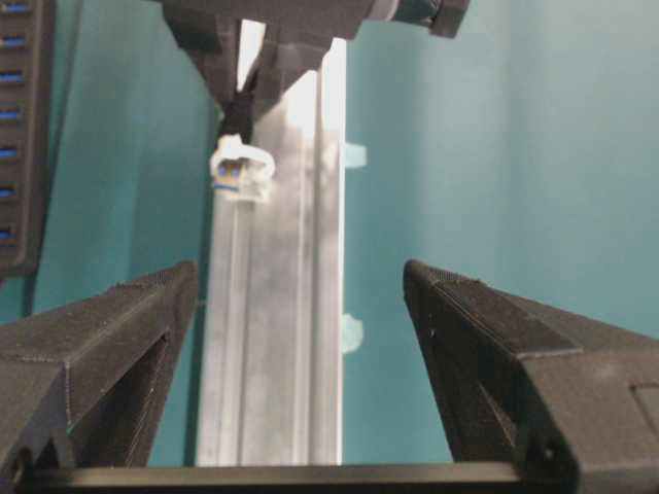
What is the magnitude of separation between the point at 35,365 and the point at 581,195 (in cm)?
31.1

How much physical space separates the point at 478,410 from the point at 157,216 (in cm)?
24.2

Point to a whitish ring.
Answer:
(239, 170)

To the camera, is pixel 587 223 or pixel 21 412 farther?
pixel 587 223

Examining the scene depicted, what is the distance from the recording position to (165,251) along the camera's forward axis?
1.057 feet

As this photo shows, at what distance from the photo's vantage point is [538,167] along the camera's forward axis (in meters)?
0.34

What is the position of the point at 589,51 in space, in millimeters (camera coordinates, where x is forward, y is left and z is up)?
(366, -152, 107)

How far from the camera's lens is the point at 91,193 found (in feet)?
1.09

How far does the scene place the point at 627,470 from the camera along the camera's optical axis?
0.07m

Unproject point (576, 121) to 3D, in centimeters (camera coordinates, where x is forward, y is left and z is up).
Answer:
(35.1, -13.9, 6.5)

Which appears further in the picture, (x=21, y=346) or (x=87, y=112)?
(x=87, y=112)

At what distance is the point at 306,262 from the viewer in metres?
0.30

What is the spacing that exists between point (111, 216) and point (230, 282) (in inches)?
3.01

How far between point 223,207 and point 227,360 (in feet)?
0.23

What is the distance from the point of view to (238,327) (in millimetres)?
294

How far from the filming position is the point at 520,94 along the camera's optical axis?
14.03 inches

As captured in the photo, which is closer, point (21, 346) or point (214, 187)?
point (21, 346)

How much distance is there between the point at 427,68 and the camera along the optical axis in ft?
1.18
